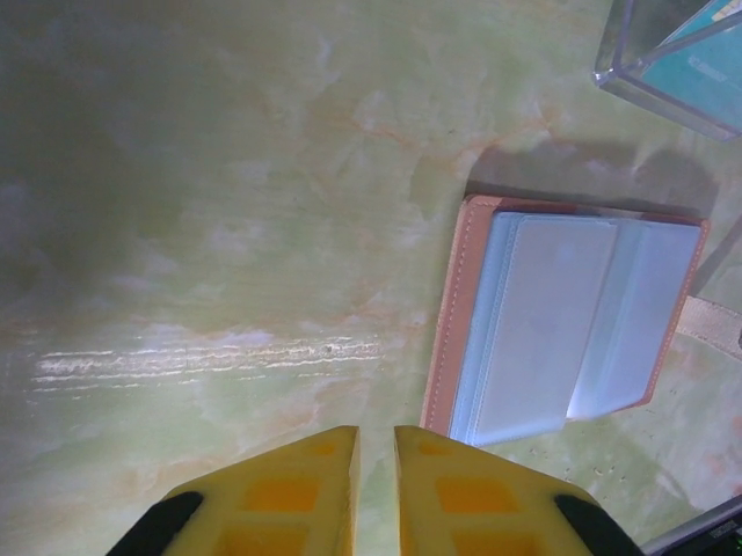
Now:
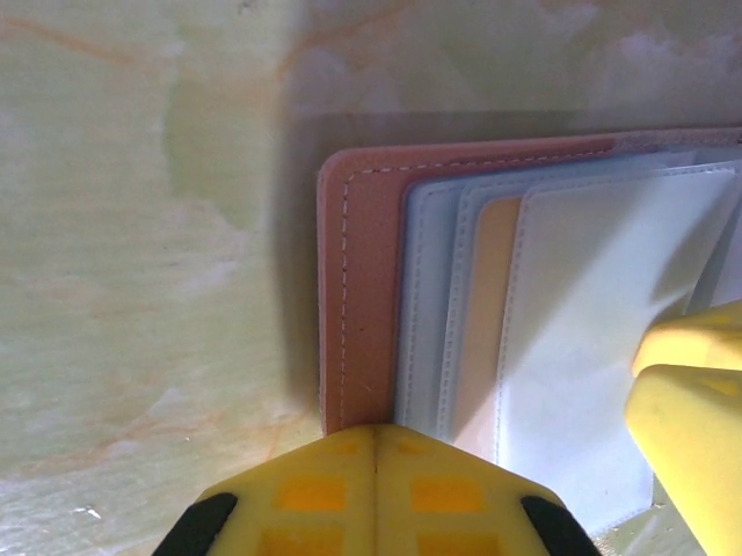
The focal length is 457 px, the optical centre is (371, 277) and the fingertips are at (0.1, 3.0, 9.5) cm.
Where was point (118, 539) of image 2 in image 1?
[334, 372]
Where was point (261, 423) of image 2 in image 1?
[407, 324]
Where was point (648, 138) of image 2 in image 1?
[594, 210]
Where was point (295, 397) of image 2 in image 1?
[425, 313]
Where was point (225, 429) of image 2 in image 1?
[392, 322]
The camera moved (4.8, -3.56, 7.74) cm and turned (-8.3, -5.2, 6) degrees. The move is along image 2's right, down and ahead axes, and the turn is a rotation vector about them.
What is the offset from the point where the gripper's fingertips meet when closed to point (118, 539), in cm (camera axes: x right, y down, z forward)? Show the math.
Match in image 1: (334, 372)
Lens distortion: small
Without the rotation = (334, 372) rotated by (8.3, 5.2, -6) degrees = (382, 306)
Parallax in x = 382 − 118 = 264 px
Pixels from centre = 382 − 371 = 11 px
Depth = (focal length × move right − pixels from centre × move ahead) / parallax = (457 × 4.8 − 11 × 7.74) / 264 = (2193.6 − 85.14) / 264 = 2108.46 / 264 = 8.0 cm
Right of the camera = (x − centre x) × depth / focal length = (118 − 371) × 8.0 / 457 = -4.4 cm
Down from the camera = (y − centre y) × depth / focal length = (539 − 277) × 8.0 / 457 = 4.6 cm
Offset = (right, down, depth) − fingertips = (-4.4, 4.6, 8.0) − (0.1, 3.0, 9.5) = (-4.5, 1.6, -1.5) cm
Between the fingers? maybe
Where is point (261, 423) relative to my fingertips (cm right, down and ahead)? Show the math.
Match in image 1: (407, 324)
Lens distortion: small
Without the rotation = (407, 324) rotated by (8.3, 5.2, -6) degrees = (450, 252)
Parallax in x = 450 − 261 = 189 px
Pixels from centre = 450 − 371 = 79 px
Depth = (focal length × move right − pixels from centre × move ahead) / parallax = (457 × 4.8 − 79 × 7.74) / 189 = (2193.6 − 611.46) / 189 = 1582.14 / 189 = 8.4 cm
Right of the camera = (x − centre x) × depth / focal length = (261 − 371) × 8.4 / 457 = -2.0 cm
Down from the camera = (y − centre y) × depth / focal length = (423 − 277) × 8.4 / 457 = 2.7 cm
Offset = (right, down, depth) − fingertips = (-2.0, 2.7, 8.4) − (0.1, 3.0, 9.5) = (-2.1, -0.3, -1.1) cm
Between the fingers? maybe
